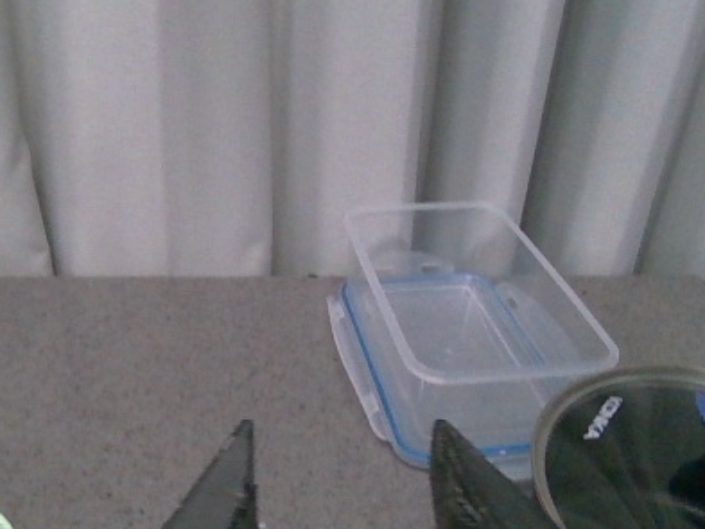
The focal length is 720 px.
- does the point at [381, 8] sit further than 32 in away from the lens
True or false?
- false
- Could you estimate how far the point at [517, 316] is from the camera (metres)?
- 0.568 m
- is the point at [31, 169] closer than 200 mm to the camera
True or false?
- false
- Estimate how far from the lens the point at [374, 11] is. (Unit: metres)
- 0.523 m
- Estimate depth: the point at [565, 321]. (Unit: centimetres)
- 49.5 cm
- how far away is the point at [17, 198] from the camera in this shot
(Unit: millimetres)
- 555 mm
